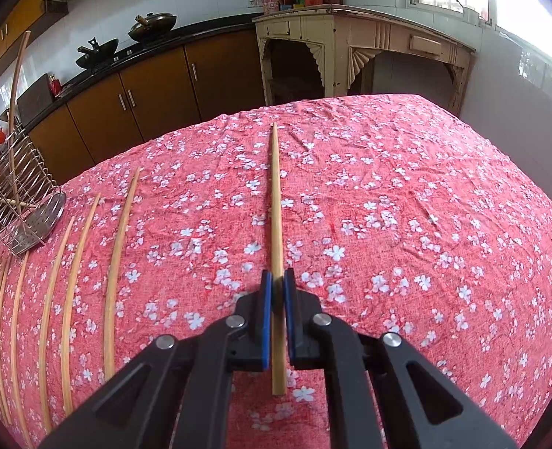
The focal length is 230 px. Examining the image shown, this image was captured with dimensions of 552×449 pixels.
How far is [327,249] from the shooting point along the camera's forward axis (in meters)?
0.14

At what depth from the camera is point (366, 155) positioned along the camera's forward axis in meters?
0.20

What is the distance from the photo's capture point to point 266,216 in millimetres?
160

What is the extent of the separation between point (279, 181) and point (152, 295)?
0.421 ft

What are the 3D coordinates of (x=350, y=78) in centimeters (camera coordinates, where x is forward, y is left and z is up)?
(49.4, -19.9, 39.3)

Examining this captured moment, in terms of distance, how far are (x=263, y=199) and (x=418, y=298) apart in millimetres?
128

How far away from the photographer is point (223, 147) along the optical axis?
0.23 m

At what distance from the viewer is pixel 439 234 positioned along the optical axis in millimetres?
136

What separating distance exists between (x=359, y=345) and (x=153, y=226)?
0.16 metres

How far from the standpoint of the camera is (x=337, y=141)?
0.22 meters

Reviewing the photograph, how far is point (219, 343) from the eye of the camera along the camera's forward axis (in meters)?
0.07

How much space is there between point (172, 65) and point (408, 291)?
128.1cm

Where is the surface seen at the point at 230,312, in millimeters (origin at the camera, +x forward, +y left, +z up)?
(116, 25, -48)

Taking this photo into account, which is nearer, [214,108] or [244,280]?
[244,280]

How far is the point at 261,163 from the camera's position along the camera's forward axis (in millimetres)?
201

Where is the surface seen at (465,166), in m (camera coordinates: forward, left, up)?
(0.190, -0.223, 0.068)

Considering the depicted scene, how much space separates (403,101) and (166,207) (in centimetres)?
40.5

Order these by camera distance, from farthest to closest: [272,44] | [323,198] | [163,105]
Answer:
[163,105] > [272,44] > [323,198]

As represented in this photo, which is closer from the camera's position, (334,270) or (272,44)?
(334,270)

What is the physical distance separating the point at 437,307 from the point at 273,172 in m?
0.16

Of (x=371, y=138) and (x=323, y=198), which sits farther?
(x=371, y=138)

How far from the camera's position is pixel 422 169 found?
188 millimetres

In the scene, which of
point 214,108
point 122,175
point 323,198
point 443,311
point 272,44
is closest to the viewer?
point 443,311
